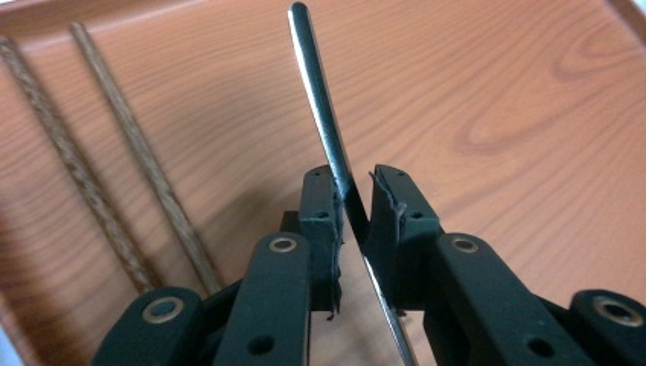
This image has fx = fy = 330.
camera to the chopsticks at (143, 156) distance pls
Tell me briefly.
The depth is 11.2 cm.
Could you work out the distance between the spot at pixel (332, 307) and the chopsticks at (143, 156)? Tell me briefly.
Somewhere around 8.1 cm.
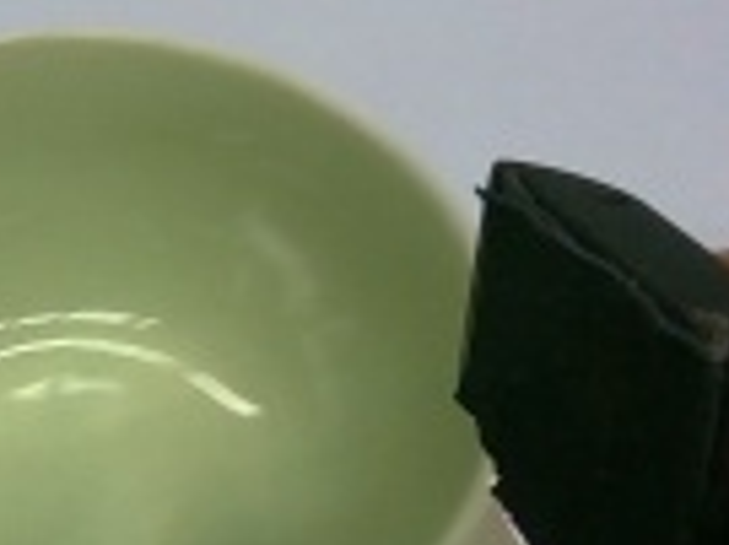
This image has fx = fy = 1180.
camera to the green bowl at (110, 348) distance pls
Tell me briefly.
The depth is 22.4 cm.
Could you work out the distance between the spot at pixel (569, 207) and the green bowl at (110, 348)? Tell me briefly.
Somewhere around 14.4 cm.
